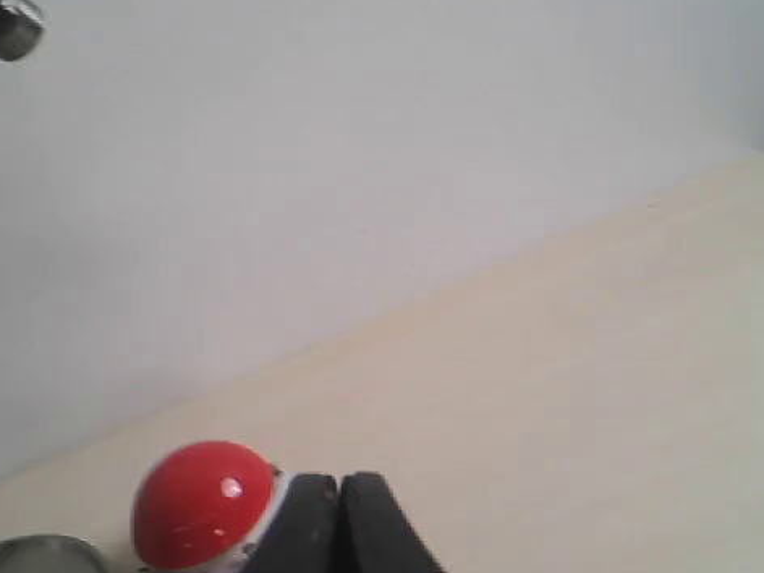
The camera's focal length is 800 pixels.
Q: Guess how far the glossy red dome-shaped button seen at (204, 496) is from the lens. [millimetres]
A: 457 millimeters
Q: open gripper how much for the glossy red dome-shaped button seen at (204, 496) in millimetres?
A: 68 millimeters
